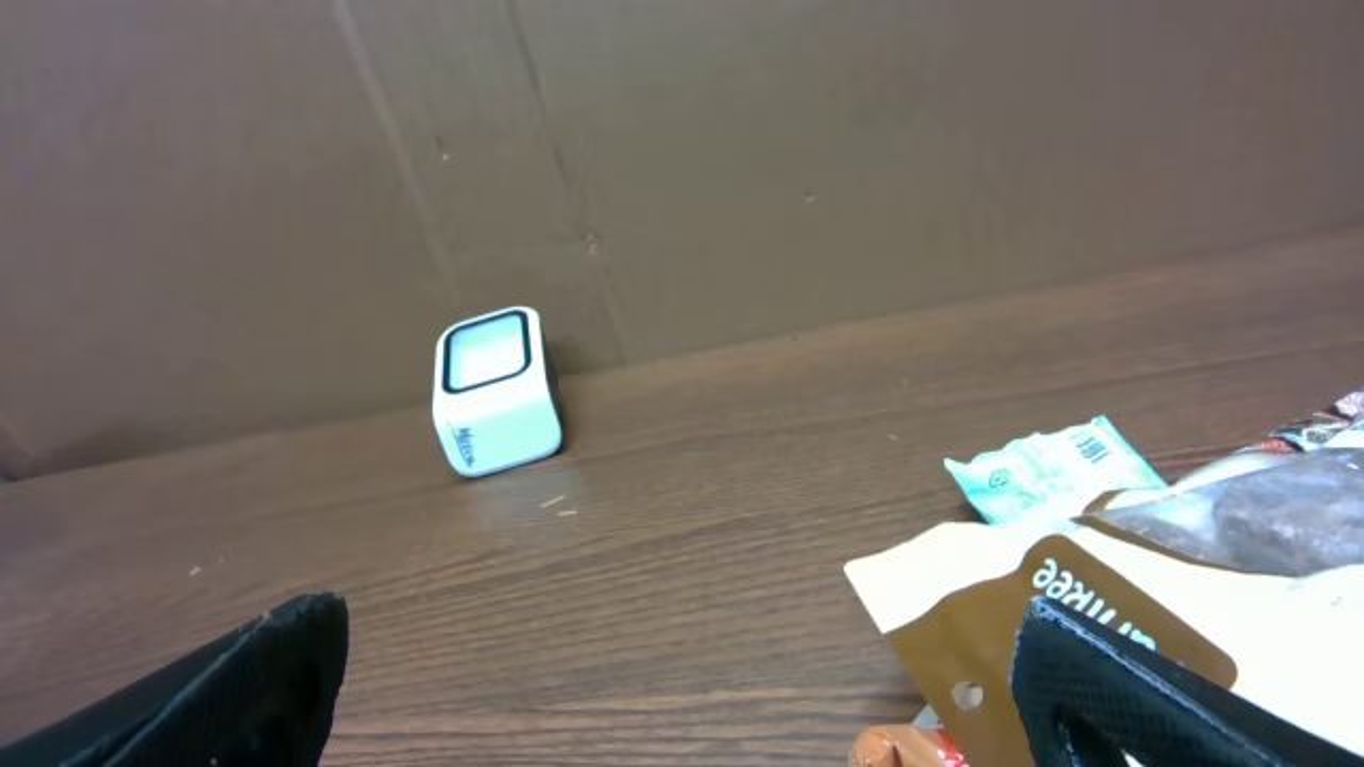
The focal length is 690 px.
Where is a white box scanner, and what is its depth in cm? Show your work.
Position in the image: (495, 403)
Opposite edges: (434, 407), (552, 377)
Size in pixels = sqrt((552 - 434)^2 + (407 - 377)^2) = 122 px
True size ≈ 9.3 cm
Distance = focal length * true size / size in pixels = 690 * 9.3 / 122 = 52.6 cm
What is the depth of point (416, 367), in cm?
70.4
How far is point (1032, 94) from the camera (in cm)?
52.9
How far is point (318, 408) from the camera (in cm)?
74.3
